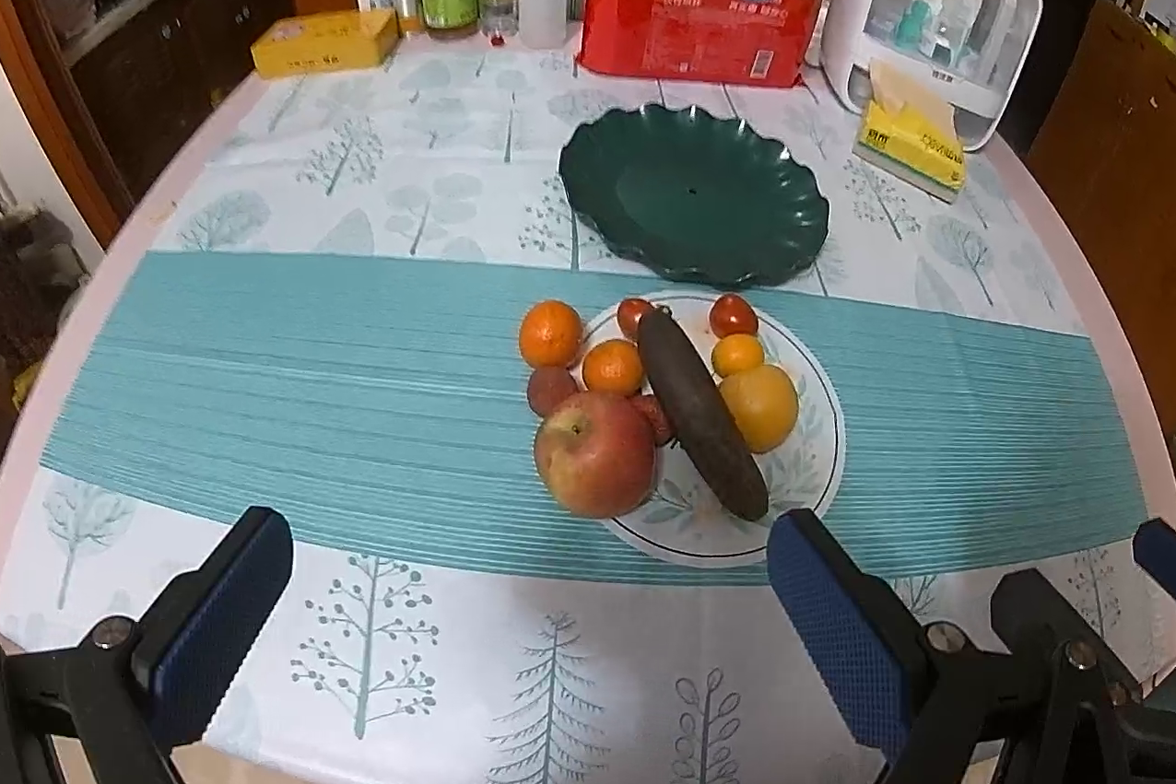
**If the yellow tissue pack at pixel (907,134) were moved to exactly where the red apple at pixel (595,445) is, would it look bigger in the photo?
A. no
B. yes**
B.

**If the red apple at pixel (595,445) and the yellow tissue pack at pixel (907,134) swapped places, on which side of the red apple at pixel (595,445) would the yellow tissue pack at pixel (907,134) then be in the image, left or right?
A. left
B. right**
A.

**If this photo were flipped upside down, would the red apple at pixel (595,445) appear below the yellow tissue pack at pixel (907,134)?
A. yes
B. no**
B.

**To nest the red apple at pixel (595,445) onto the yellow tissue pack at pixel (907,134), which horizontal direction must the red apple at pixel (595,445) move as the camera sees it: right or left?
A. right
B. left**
A.

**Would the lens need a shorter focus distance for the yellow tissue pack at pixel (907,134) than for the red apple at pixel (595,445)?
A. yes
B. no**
B.

